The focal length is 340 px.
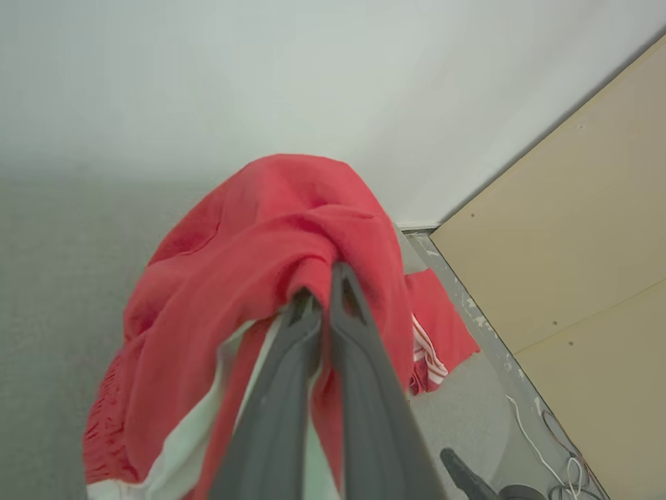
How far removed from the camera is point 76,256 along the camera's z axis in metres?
0.319

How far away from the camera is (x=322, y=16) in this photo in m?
0.475

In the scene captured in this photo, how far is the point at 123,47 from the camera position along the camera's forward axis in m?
0.375

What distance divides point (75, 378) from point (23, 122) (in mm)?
323

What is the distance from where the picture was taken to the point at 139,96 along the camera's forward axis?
0.427 metres

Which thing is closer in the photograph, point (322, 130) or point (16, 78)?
point (16, 78)

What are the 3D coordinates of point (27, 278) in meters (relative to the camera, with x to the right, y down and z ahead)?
(-0.272, 0.025, 0.279)

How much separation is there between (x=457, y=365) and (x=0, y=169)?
0.699 metres

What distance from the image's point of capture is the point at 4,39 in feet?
1.004

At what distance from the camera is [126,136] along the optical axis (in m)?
0.457

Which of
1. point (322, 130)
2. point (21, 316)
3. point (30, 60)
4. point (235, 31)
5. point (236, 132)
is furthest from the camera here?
point (322, 130)

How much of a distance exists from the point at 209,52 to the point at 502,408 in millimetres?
702

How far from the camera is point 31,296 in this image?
0.884 ft

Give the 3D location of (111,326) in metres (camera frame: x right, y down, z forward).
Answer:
(-0.199, 0.068, 0.287)

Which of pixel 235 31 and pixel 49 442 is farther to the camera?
pixel 235 31

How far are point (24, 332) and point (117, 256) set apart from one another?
11.3cm

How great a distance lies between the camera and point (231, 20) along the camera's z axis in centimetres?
42.2

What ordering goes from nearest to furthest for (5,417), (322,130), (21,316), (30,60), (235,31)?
1. (5,417)
2. (21,316)
3. (30,60)
4. (235,31)
5. (322,130)

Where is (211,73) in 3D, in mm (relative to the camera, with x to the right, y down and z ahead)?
(-167, -243, 459)

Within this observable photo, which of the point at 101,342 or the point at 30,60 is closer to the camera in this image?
the point at 101,342

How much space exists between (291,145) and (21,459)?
0.566m

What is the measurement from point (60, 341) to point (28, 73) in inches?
11.64

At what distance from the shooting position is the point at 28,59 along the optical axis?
1.084 ft
